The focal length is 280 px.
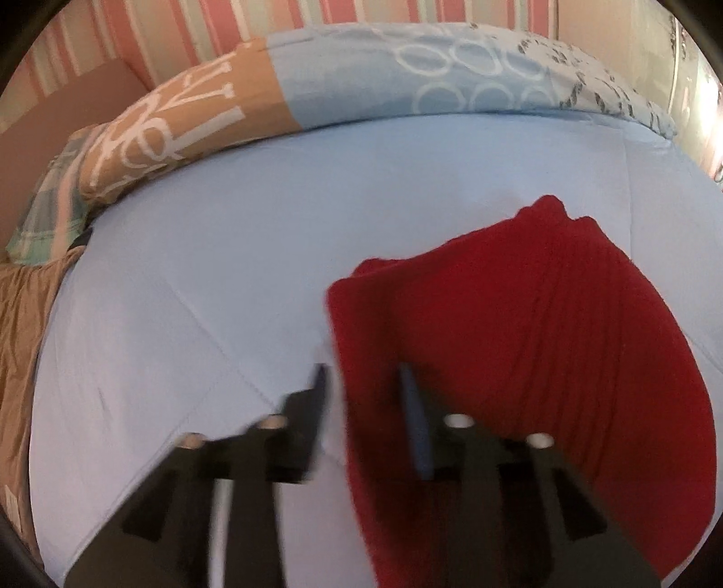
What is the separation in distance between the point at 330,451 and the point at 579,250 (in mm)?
214

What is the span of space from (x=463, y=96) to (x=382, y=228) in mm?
327

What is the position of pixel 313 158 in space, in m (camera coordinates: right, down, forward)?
(-0.066, -0.185, 0.338)

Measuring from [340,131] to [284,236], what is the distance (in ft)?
0.776

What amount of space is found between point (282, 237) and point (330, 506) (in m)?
0.229

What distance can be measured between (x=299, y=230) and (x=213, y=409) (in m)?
0.176

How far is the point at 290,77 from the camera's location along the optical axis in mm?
326

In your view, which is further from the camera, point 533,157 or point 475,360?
point 533,157

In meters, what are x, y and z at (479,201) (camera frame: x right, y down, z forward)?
(0.115, -0.095, 0.247)

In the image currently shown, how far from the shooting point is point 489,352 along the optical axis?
0.133 m

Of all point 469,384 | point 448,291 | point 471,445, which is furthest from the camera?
point 448,291

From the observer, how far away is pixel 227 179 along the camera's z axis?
35.4 cm

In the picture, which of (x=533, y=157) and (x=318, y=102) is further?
(x=318, y=102)

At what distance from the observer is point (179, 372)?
0.627ft

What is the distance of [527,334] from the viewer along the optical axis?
13.4 centimetres

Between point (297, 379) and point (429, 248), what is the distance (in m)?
0.142

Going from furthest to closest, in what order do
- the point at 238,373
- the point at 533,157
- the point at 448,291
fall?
the point at 533,157, the point at 238,373, the point at 448,291

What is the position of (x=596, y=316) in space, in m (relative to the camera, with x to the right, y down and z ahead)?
(0.143, 0.012, 0.125)

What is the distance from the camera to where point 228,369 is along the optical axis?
0.618 feet

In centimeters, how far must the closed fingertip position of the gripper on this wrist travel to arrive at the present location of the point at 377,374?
0.9

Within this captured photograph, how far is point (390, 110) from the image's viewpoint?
1.222ft

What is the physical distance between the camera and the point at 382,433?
10.7cm

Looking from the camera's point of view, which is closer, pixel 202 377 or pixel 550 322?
pixel 550 322

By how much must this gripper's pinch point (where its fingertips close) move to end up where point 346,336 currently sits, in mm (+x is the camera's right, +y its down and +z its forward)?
(-7, -16, 3)

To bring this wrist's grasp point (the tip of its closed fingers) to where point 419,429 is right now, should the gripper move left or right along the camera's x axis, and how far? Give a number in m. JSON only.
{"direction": "right", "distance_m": 0.018}

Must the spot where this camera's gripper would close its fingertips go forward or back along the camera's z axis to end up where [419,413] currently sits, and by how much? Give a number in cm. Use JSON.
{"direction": "back", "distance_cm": 4.8}

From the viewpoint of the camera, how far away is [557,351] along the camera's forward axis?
124 mm
